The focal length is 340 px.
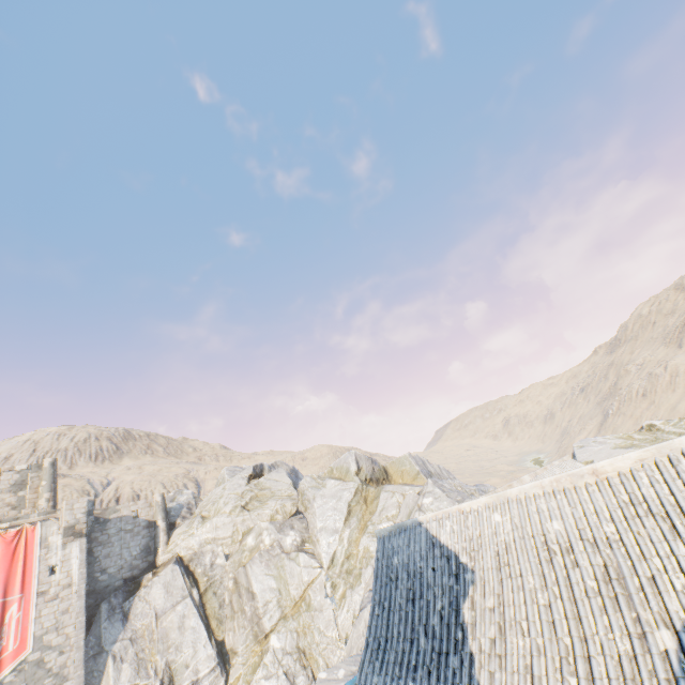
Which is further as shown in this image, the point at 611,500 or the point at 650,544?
the point at 611,500

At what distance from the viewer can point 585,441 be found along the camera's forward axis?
92.6 feet

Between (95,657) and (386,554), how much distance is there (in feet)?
99.2

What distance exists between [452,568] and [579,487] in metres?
3.02

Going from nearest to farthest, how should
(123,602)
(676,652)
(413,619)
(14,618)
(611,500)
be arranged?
(676,652) < (611,500) < (413,619) < (14,618) < (123,602)

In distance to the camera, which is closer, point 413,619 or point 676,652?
point 676,652

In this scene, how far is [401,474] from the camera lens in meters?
35.4

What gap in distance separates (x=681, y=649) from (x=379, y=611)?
5.44 meters

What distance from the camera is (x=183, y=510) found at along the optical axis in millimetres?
34969

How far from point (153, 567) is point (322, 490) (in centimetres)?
1624

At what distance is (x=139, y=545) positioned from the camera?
30797mm

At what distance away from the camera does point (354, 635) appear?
2086cm

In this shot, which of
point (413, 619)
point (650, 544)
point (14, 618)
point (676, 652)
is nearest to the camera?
point (676, 652)

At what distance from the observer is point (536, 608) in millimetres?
5586

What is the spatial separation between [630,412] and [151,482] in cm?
9776

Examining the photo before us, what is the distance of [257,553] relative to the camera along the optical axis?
2867 cm

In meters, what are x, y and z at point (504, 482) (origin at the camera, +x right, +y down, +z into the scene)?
(30.54, 26.30, 64.50)

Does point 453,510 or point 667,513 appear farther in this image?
point 453,510

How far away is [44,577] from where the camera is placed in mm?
24141

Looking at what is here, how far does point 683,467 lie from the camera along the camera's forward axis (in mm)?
5199

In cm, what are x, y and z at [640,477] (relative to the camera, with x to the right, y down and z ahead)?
(483, 219, 555)

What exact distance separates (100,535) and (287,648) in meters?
18.6

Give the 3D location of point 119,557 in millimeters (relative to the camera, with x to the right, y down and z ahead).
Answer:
(-19221, 18484, 29500)
